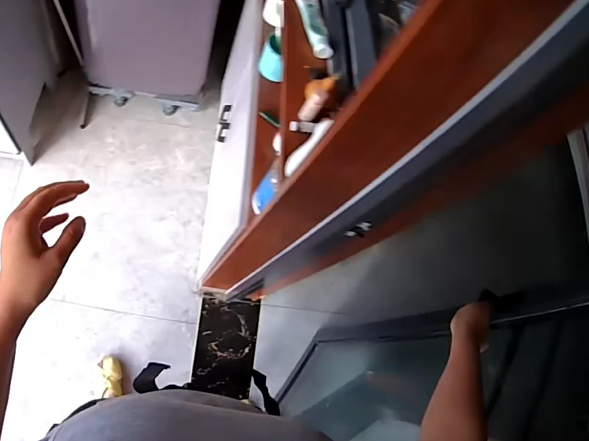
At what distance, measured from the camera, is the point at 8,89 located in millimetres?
1035

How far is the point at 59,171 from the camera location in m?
1.44

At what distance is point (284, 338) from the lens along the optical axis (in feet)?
4.90

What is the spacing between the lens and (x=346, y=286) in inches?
63.97

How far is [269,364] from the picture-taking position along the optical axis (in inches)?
56.75

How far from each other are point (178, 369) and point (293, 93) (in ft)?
3.42

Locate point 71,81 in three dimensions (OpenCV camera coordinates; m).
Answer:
(-0.941, -0.628, 1.589)

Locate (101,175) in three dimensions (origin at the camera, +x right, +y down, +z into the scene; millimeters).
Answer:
(-744, -182, 1521)

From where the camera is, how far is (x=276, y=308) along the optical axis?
5.095 ft

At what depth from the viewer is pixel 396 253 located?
167.9cm

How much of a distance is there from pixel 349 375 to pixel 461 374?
1.13 meters

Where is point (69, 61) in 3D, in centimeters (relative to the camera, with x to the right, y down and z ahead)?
(-94.6, -71.6, 156.4)

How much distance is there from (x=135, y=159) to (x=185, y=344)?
29.33 inches

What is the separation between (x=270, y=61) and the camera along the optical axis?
87.7 centimetres

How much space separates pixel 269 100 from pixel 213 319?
88.4cm

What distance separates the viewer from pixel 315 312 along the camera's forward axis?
157.0cm
